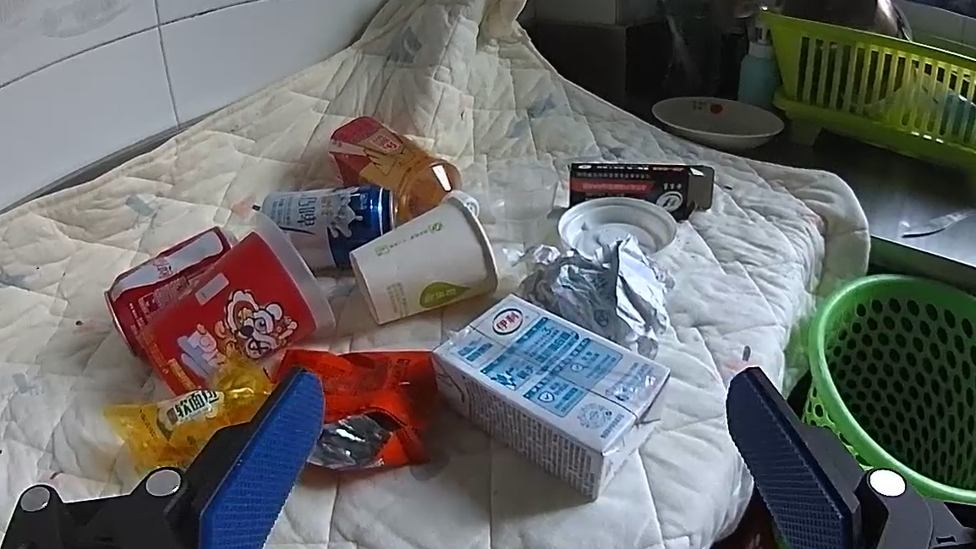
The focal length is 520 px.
Pulling a string tight with the white paper cup at pixel [434, 259] as the anchor and the yellow wrapper as the far end, which way does it stretch in the image, right or left?
left

To guard the yellow wrapper against a sideways collision with the white paper cup at pixel [434, 259], on which side of the yellow wrapper should a bumper go, right or left?
right

Suppose the photo is turned upside down. Does the red snack cup at pixel [260, 301] end up nearer the bottom than the yellow wrapper?
yes

Comparing closeness to the camera, which of these claims is a mistake: the yellow wrapper is nearer or the white paper cup at pixel [434, 259] is nearer?
the white paper cup is nearer

